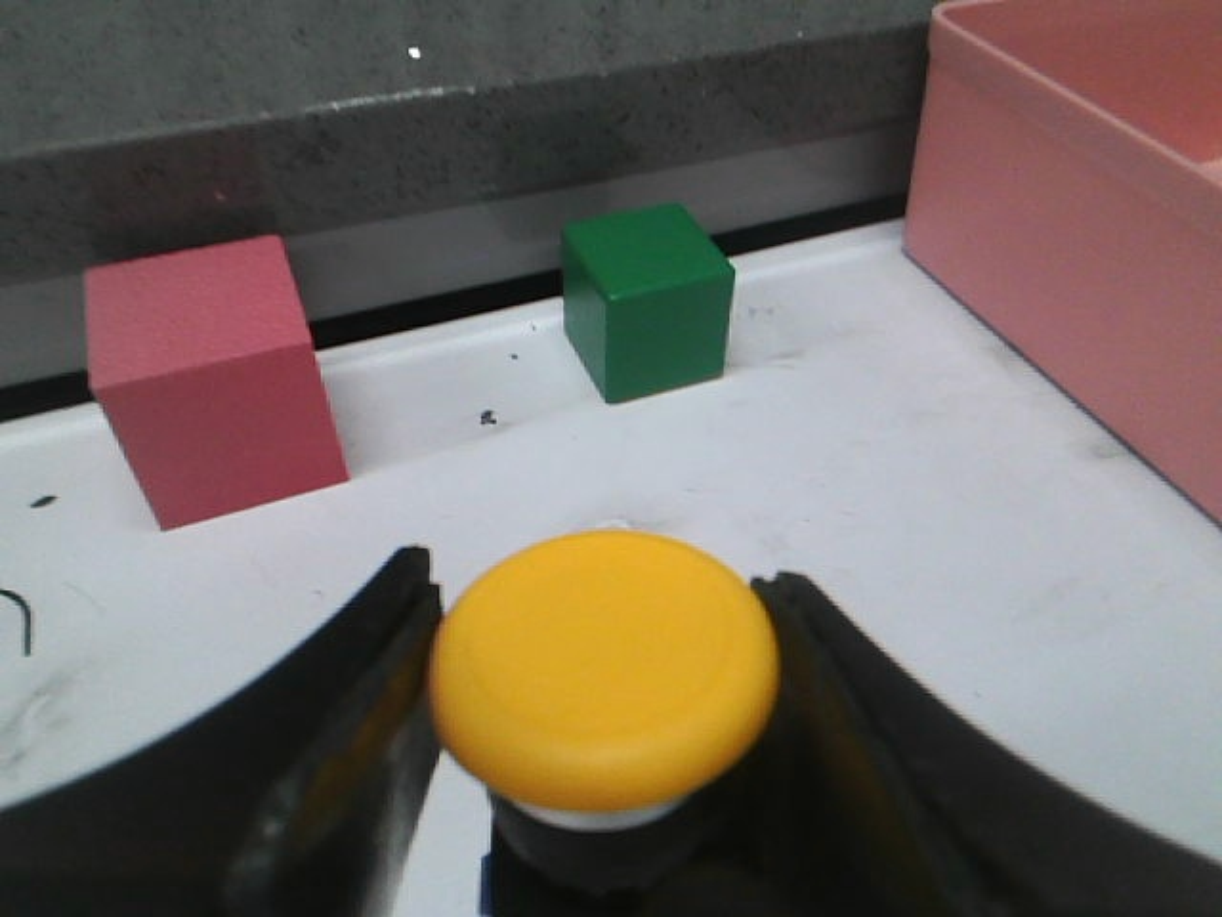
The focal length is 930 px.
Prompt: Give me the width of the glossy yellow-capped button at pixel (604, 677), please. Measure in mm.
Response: ~37 mm

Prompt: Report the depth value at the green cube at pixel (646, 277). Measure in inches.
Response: ~12.7 in

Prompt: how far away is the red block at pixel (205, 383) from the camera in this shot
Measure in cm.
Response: ~27.0 cm

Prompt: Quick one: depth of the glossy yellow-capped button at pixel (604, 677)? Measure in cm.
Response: ~9.5 cm

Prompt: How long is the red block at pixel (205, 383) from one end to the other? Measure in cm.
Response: ~8.4 cm

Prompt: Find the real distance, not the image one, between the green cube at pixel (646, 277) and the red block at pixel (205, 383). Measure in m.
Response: ~0.143 m

